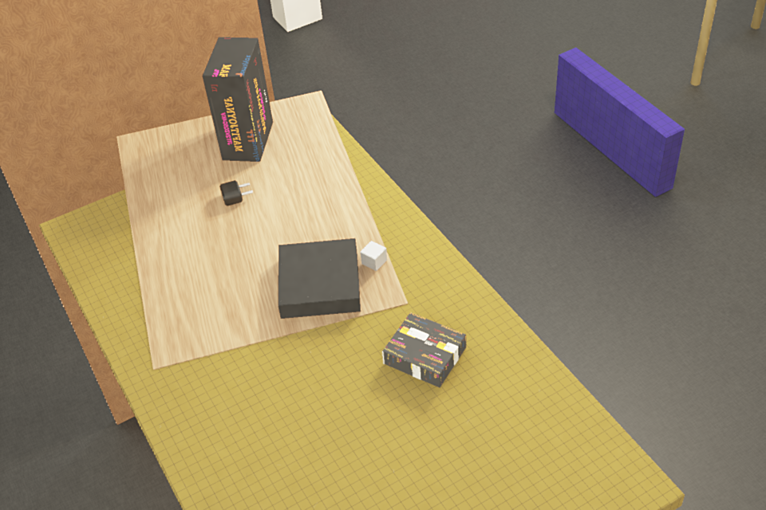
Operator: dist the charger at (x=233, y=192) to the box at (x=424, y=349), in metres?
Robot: roughly 0.43 m
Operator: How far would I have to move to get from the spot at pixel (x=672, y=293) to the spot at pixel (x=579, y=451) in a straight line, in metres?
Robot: roughly 1.39 m
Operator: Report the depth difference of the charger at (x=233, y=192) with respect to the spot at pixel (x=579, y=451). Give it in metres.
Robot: roughly 0.32 m
